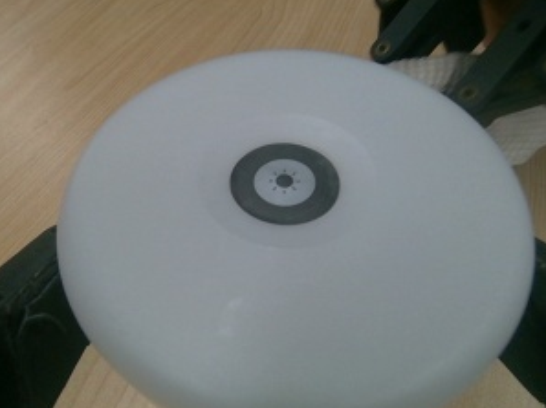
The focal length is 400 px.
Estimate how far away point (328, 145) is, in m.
0.072
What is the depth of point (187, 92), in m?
0.080
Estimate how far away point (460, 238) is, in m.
0.063
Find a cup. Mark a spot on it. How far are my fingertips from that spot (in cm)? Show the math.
Where the fingertips would meet: pixel (268, 238), depth: about 11.4 cm
Cup: pixel (295, 258), depth: about 6.1 cm
Forward = object depth - fingertip depth = 6.1 - 11.4 = -5.3 cm
Right of the fingertips: about 0.0 cm
Down from the fingertips: about 0.0 cm
Distance = sqrt(forward^2 + right^2 + down^2) = sqrt((-5.3)^2 + 0.0^2 + 0.0^2) = 5.3 cm
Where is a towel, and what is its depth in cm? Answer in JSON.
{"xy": [530, 130], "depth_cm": 15.9}
